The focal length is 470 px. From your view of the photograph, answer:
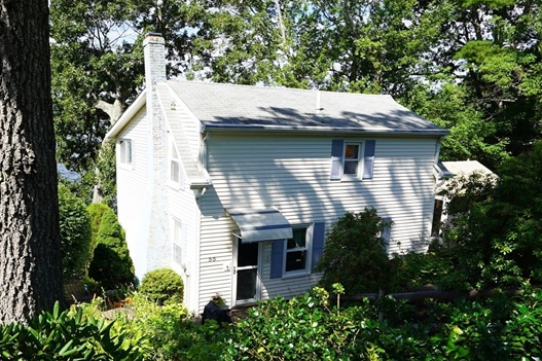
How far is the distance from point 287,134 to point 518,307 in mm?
10056

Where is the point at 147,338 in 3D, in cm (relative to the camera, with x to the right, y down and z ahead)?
(-108, 138, 389)

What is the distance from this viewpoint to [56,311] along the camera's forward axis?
3.26 meters

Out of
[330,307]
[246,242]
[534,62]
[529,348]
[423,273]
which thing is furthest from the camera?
[534,62]

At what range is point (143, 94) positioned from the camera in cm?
1528

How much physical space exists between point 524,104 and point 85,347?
25.8 m

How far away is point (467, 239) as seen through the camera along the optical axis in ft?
28.8

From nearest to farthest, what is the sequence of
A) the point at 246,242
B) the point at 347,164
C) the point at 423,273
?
the point at 423,273, the point at 246,242, the point at 347,164

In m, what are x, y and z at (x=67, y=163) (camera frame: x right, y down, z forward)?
(-11.49, -0.95, 25.52)

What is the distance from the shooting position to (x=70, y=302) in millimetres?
11395

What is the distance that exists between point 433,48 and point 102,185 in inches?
757

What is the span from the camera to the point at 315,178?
46.9 ft

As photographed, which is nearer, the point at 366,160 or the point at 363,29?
the point at 366,160

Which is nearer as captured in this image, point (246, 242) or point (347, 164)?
point (246, 242)

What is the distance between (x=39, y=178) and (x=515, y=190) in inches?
308

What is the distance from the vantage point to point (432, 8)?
26.7 meters

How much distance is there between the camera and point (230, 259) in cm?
1305

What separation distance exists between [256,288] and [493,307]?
9831 mm

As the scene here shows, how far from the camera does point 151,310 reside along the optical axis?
8.89m

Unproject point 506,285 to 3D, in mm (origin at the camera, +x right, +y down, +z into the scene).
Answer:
(3950, 1825, 8368)

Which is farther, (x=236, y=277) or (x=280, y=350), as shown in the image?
(x=236, y=277)

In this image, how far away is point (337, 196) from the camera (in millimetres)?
14740

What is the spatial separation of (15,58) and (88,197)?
21803 millimetres
